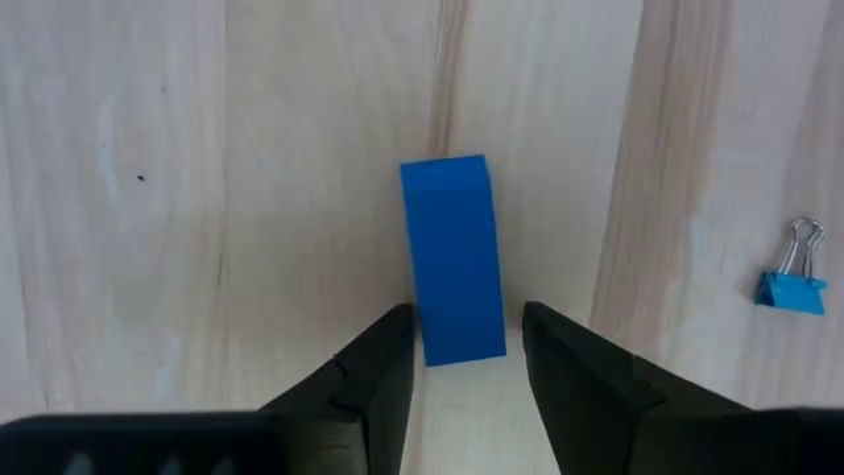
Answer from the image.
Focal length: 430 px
Prompt: In order to align with the small blue binder clip at (789,285), should the arm translate left or right?
[A] left [B] right
Response: B

Prompt: How far is the small blue binder clip at (789,285) displaced vertically from the end effector's aim, in the end effector frame?
Response: 0.3 inches up

